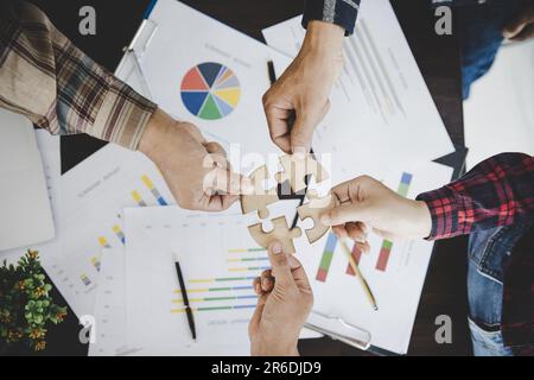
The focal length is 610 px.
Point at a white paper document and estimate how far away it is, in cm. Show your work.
Pixel: (203, 273)
Edge pixels: (156, 209), (227, 354)
Apparent size = √((227 - 156)² + (354 - 209)²) = 161 px
Actual size ≈ 21.3 cm
Distance = focal length × actual size / apparent size = 610 × 21.3 / 161 = 80.7 cm
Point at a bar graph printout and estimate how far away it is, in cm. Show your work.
Pixel: (376, 267)
Edge pixels: (350, 322), (428, 163)
Apparent size = √((428 - 350)² + (322 - 163)²) = 177 px
Actual size ≈ 23.5 cm
Distance = focal length × actual size / apparent size = 610 × 23.5 / 177 = 81.0 cm
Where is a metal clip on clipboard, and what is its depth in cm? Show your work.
Pixel: (134, 58)
Edge pixels: (134, 89), (145, 19)
Apparent size = √((145 - 134)² + (89 - 19)²) = 71 px
Actual size ≈ 9.3 cm
Distance = focal length × actual size / apparent size = 610 × 9.3 / 71 = 79.9 cm
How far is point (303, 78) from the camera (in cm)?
74.7
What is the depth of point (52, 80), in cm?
71.2
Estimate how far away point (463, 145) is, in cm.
81.5
